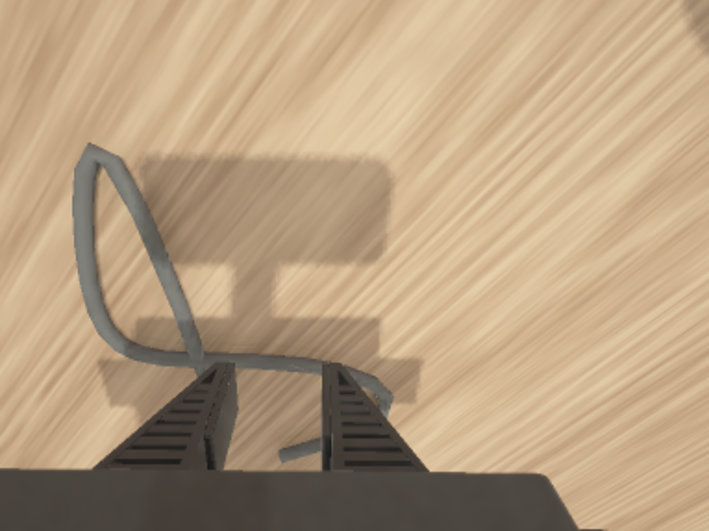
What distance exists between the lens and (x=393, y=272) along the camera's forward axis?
0.144 metres

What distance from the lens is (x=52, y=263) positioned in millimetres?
127

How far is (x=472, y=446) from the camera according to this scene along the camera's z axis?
19.0 cm

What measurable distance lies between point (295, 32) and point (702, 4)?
4.26 inches

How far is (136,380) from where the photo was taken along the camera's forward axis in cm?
15.2

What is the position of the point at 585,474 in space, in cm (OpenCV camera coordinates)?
(11.0, 10.1, 20.8)

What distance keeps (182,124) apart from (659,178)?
0.148 m

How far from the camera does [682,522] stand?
0.236 metres

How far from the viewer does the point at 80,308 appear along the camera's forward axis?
5.32 inches

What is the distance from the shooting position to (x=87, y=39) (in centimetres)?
10.1

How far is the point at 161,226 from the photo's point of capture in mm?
126

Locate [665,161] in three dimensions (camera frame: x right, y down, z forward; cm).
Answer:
(9.6, -3.2, 13.7)

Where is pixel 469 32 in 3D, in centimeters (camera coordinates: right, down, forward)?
(3.0, -6.2, 11.3)

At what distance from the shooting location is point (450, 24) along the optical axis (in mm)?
112
